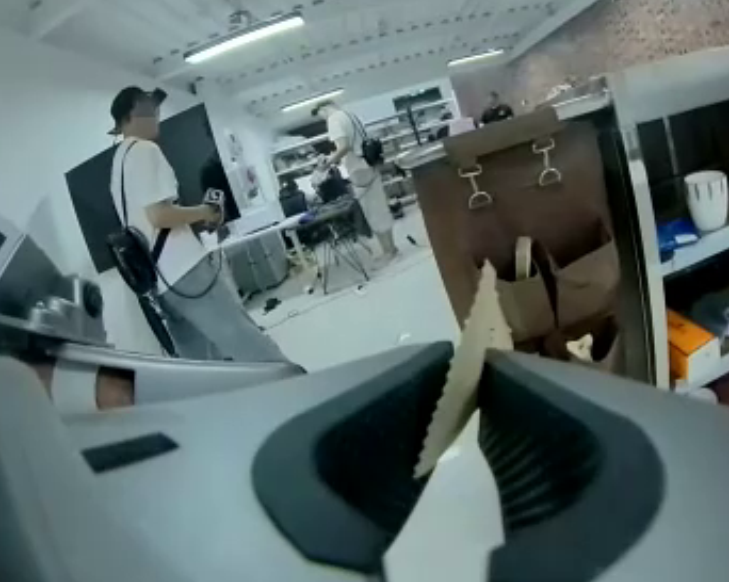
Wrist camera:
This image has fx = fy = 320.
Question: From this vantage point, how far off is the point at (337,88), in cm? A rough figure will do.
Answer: Maybe 424 centimetres.

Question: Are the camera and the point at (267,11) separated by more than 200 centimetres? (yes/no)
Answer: Yes.

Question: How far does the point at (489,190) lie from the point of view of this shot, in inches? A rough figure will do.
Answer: Around 15 inches.

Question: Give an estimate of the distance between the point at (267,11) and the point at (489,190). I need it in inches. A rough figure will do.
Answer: It's about 148 inches.

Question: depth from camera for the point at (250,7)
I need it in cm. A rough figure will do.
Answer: Looks like 249 centimetres.

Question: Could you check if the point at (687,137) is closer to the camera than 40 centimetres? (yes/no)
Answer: No.

